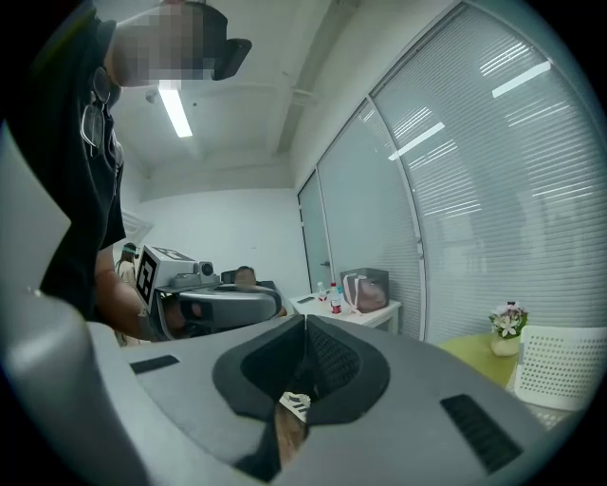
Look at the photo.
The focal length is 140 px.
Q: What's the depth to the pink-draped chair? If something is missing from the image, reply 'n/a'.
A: n/a
Q: Camera-to-white side table range? If something is missing from the image, reply 'n/a'.
A: 0.77 meters
